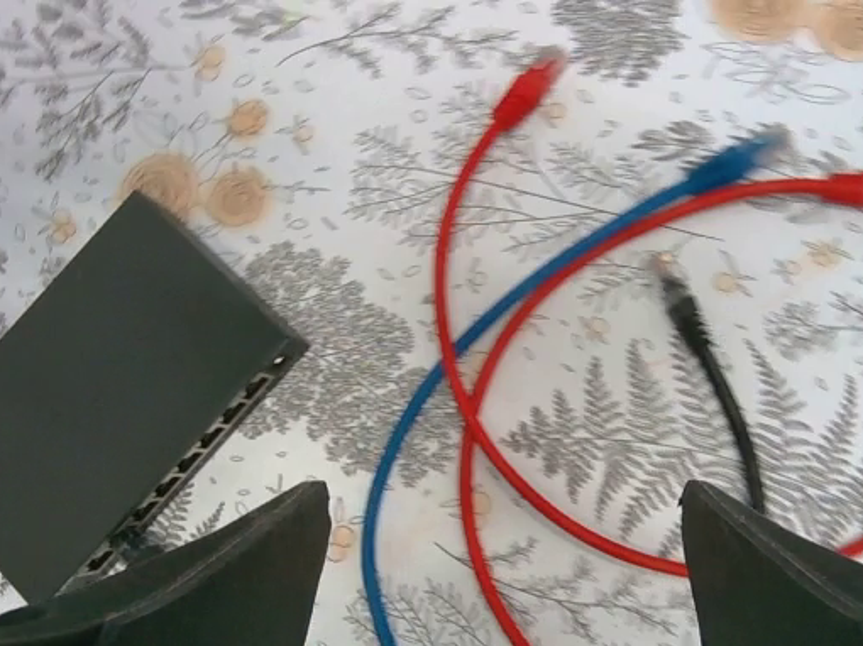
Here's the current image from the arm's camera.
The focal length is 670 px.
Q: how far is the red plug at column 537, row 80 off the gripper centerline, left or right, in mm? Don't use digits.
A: right twelve millimetres
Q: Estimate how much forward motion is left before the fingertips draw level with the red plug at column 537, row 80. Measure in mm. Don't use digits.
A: two hundred fifteen millimetres
